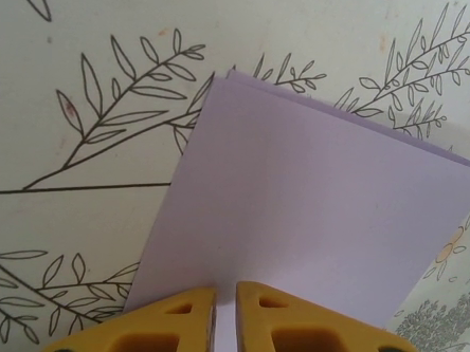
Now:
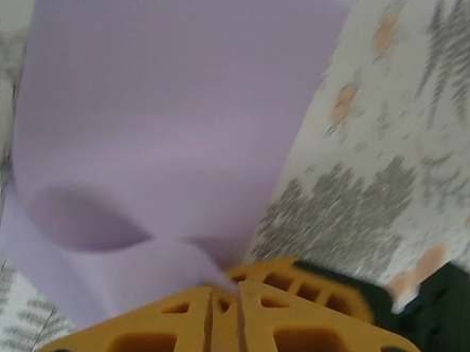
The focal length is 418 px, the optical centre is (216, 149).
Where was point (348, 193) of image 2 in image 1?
[429, 322]
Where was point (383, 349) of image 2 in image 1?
on the gripper
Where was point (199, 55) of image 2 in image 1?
[319, 241]
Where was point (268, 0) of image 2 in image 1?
[404, 169]
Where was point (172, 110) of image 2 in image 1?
hidden
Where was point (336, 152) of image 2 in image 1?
[428, 290]
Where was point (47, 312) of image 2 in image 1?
out of view
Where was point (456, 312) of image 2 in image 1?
out of view
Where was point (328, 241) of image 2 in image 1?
out of view
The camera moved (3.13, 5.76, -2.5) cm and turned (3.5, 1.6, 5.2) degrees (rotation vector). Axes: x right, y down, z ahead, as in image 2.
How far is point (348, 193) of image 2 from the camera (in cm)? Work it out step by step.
Same point in image 1: (429, 322)
Lens distortion: small
With the camera's turn undone = (429, 322) rotated by (-3.5, -1.6, -5.2) degrees = (436, 330)
Shift in y = 330 − 193 = 137 px
Pixels from centre = 330 − 149 = 181 px
Depth = (focal length × move down − pixels from centre × move ahead) ÷ shift = (418 × 5.76 − 181 × (-2.5)) ÷ 137 = (2407.68 − (-452.5)) ÷ 137 = 2860.18 ÷ 137 = 20.9 cm
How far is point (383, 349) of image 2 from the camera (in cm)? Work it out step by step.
Same point in image 1: it moves with the camera, so can't triangulate
Depth ≈ 6.2 cm
